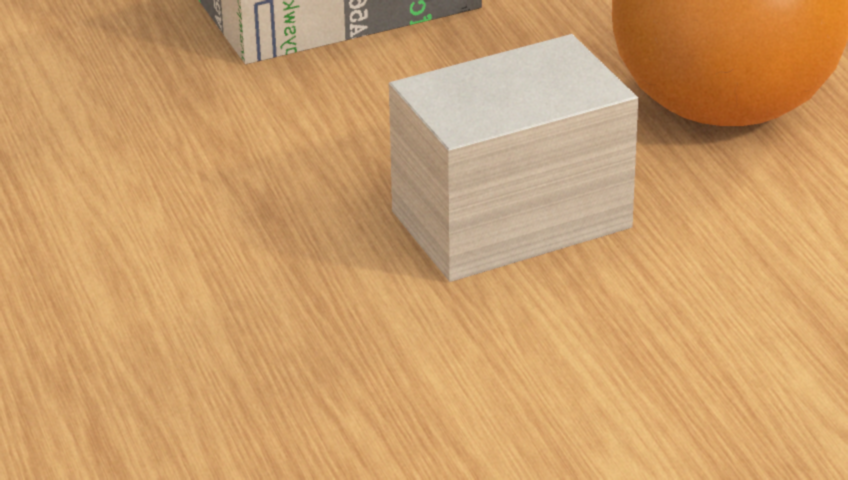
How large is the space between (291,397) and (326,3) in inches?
8.13

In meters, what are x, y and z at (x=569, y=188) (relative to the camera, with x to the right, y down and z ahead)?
(0.047, -0.017, 0.772)

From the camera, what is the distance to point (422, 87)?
0.770 metres

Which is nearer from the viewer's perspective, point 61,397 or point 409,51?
point 61,397

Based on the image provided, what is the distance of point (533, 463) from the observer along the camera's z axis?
69.9 cm

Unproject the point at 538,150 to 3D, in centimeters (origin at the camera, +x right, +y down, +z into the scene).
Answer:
(3.6, -2.8, 75.7)

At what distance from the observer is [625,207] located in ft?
2.583

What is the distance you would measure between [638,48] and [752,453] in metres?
0.173

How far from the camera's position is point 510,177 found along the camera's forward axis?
2.487ft

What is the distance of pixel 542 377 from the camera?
2.399 ft

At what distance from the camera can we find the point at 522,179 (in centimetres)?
76.1

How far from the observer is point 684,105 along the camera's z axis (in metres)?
0.819

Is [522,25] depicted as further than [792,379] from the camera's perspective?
Yes

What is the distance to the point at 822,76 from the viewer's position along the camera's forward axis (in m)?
0.817

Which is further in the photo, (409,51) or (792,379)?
(409,51)

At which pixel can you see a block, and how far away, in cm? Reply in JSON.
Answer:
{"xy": [512, 155], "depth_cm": 75.3}

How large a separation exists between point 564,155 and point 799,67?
0.097 metres

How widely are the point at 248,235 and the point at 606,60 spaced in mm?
166
